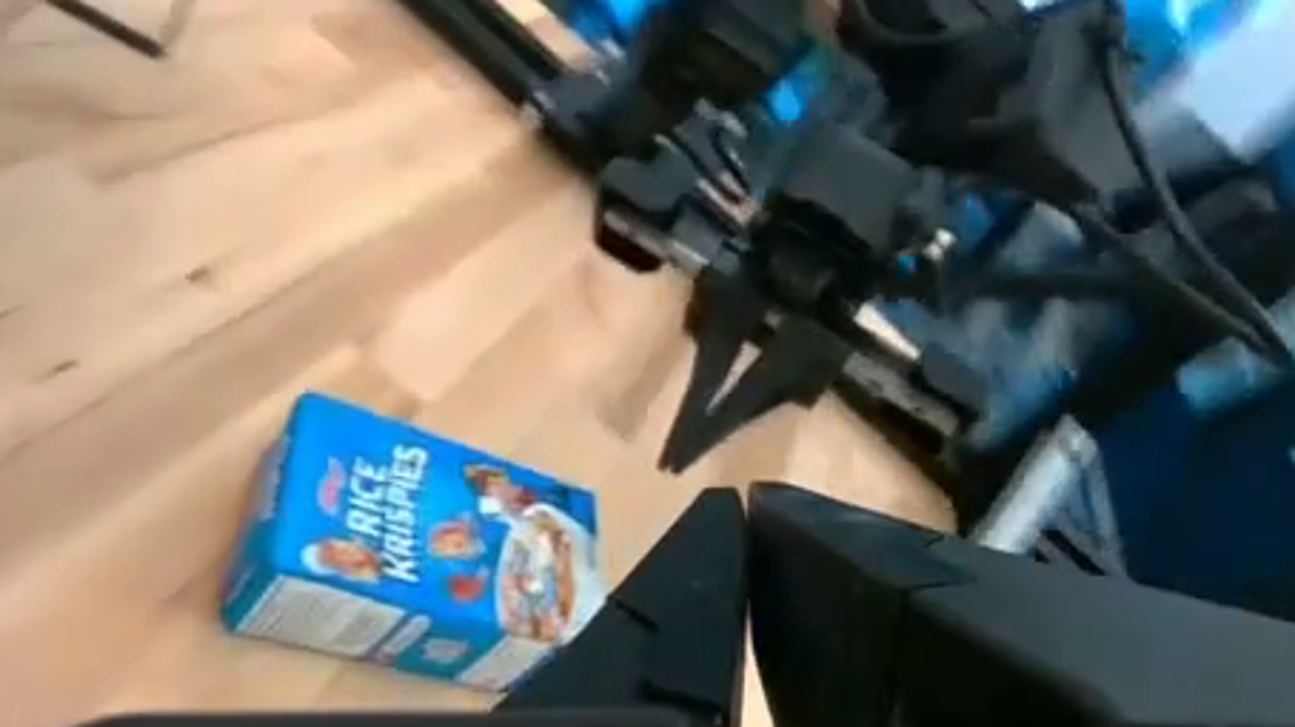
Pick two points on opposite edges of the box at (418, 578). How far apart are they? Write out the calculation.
True span ≈ 9.0 cm
Endpoints: (389, 666), (463, 444)
Span in pixels = √((463 - 389)² + (666 - 444)²) = 234 px
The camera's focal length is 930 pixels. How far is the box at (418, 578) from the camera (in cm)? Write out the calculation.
Depth = focal length × true span / span in pixels = 930 × 9.0 / 234 = 35.8 cm
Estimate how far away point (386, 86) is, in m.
0.626
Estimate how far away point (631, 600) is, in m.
0.073
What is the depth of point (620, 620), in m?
0.070
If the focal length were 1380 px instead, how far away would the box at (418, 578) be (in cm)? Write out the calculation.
Depth = focal length × true span / span in pixels = 1380 × 9.0 / 234 = 53.1 cm
